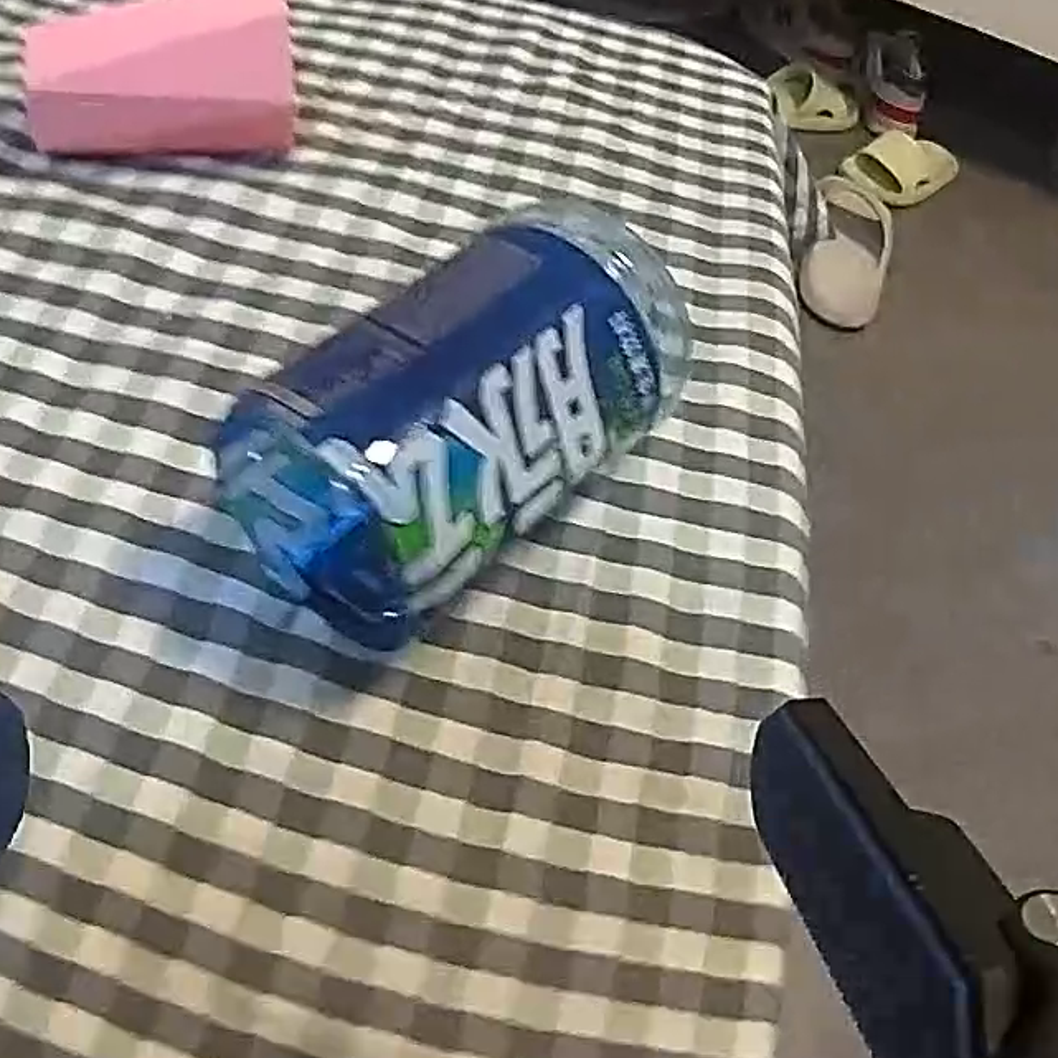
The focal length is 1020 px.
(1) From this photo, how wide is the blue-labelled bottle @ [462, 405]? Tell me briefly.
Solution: Probably around 6.1 cm.
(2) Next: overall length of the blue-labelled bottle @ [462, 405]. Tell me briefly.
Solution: Somewhere around 12.5 cm.
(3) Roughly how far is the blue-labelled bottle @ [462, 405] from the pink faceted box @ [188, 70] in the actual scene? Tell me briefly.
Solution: Roughly 19.0 cm in a straight line.
